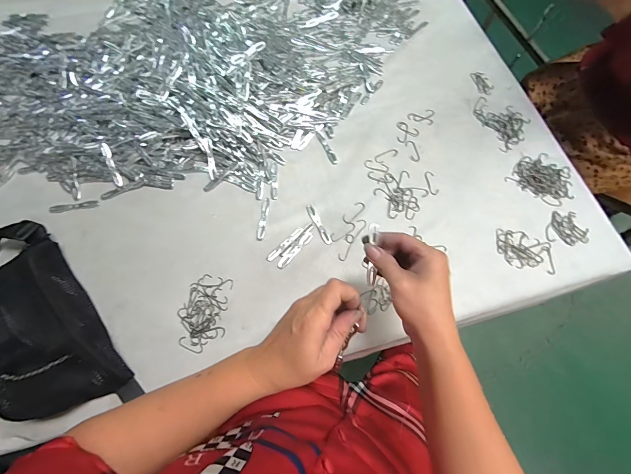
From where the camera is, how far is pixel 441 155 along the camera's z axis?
1.714 feet

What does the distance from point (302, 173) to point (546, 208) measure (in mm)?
399

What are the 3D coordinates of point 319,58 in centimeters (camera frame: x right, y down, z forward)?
(0.7, -34.7, 59.4)

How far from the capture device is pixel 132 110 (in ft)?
1.626

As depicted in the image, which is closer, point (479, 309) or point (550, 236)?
point (479, 309)

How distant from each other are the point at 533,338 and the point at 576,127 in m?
0.911

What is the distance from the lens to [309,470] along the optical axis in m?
0.252

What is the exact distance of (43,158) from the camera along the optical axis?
19.01 inches

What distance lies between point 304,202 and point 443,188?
228mm

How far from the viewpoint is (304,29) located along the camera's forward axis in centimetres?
62.6

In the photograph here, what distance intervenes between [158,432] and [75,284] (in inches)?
10.07

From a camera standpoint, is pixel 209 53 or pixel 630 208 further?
pixel 630 208

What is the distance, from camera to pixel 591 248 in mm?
465

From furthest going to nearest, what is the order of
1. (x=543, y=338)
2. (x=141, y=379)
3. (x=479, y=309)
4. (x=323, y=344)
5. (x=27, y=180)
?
(x=543, y=338), (x=27, y=180), (x=479, y=309), (x=141, y=379), (x=323, y=344)

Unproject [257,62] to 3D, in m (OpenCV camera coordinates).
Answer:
(-0.097, -0.291, 0.511)

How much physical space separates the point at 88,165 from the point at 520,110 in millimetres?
749

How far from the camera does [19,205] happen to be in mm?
458

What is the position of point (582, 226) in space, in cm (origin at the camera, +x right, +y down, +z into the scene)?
(42.1, -1.7, 48.2)

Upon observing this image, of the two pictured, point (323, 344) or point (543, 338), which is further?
point (543, 338)

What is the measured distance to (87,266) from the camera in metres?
0.431

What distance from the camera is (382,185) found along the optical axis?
495 mm

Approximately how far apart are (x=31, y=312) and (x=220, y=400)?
25.3 centimetres

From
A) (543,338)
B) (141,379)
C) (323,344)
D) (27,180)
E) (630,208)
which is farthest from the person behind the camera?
(543,338)
